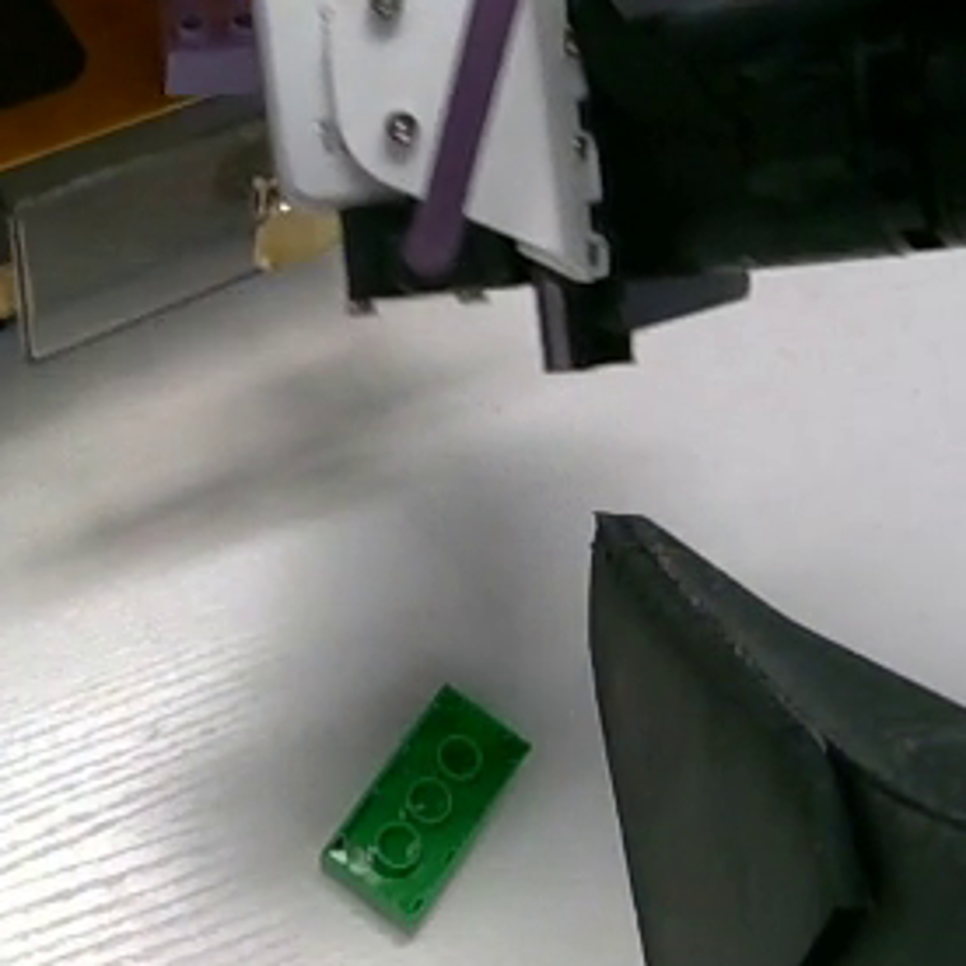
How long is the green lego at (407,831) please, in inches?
2.6 in
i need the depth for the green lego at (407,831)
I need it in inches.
15.3 in
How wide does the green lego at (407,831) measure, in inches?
1.2 in
